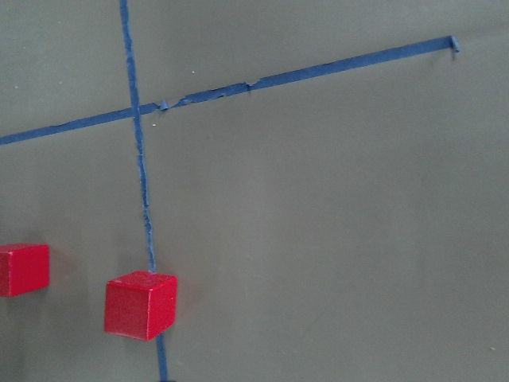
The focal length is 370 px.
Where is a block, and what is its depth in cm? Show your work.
Pixel: (140, 305)
Endpoints: (105, 303), (174, 307)
Size in pixels = sqrt((174 - 105)^2 + (307 - 303)^2) = 69 px
Actual size: about 6.7 cm
Depth = focal length * actual size / size in pixels = 370 * 6.7 / 69 = 35.9 cm
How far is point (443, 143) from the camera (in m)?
0.308
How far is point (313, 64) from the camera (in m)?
0.339
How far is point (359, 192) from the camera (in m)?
0.328
